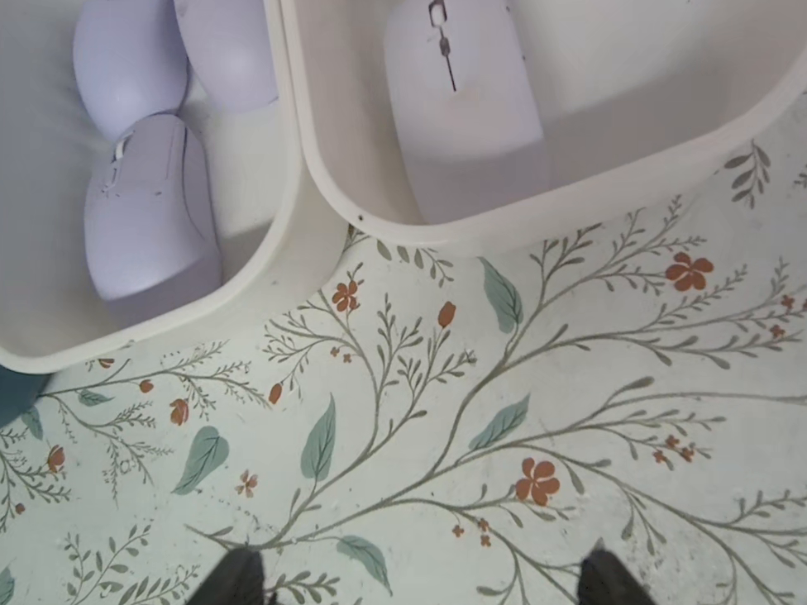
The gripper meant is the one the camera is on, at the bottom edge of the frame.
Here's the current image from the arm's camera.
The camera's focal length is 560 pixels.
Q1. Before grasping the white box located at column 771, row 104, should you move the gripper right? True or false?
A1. True

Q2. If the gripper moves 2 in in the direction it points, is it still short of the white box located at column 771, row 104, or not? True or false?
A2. True

